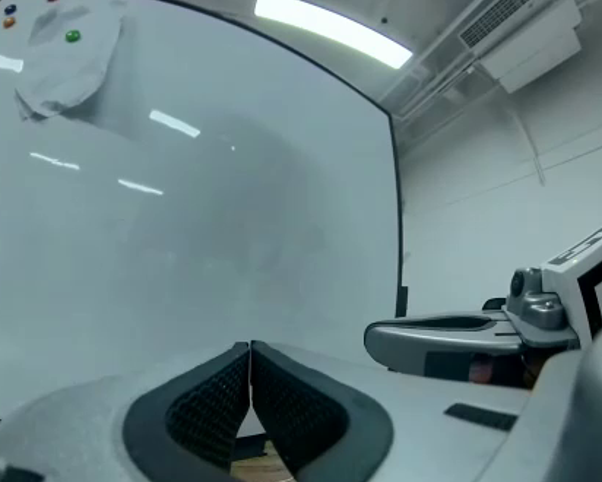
- Give the depth of point (234, 200) relative to the camera. I need it in m. Number only.
= 0.348
- Taking 4.5 m as the threshold, is point (421, 101) beyond it from the camera? Return a boolean.
= false
- the depth at point (180, 66) (m)? Number only.
= 0.301
- What is the depth value of point (282, 105) (m)? Number only.
= 0.433
- Find the distance between point (234, 200) and point (164, 139). I need it in m. Number only.
= 0.155
